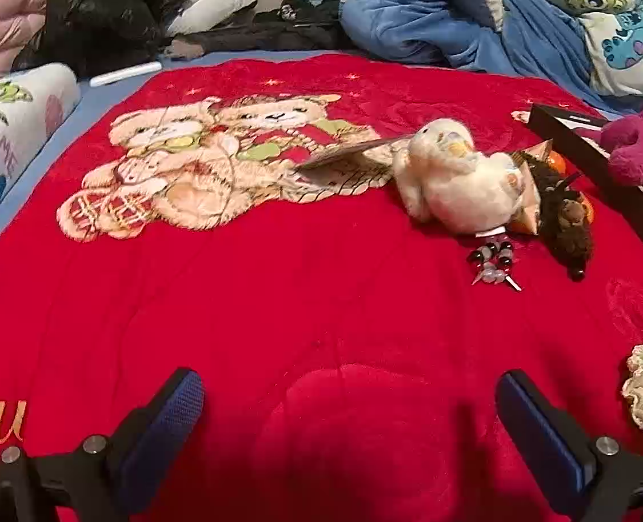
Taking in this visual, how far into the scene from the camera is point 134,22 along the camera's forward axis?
55.1cm

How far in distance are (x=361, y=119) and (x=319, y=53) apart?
0.507m

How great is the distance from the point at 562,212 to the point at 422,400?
170mm

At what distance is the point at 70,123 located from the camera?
391 mm

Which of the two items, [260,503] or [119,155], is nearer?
[260,503]

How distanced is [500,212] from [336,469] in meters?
0.171

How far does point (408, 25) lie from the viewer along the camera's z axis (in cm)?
63.5

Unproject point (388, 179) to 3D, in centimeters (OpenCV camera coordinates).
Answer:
(5.2, -6.4, 26.7)

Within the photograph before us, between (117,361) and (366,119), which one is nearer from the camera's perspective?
(117,361)

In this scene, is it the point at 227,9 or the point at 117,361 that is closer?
the point at 117,361

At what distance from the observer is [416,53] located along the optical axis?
0.682 metres

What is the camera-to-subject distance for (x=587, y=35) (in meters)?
0.619

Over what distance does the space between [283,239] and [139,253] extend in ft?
0.288

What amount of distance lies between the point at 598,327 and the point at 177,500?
23.2cm

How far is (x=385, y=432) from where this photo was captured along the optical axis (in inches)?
4.83

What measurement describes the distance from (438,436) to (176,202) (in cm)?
21.4

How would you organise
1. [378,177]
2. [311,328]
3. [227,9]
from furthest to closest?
[227,9] → [378,177] → [311,328]

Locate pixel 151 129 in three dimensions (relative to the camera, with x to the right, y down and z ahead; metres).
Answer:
(-0.192, -0.145, 0.339)

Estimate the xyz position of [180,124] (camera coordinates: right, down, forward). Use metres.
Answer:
(-0.158, -0.151, 0.347)

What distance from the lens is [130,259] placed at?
7.29 inches

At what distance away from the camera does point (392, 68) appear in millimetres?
570

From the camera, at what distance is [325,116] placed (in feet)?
1.244

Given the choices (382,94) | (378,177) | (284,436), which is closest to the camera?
(284,436)
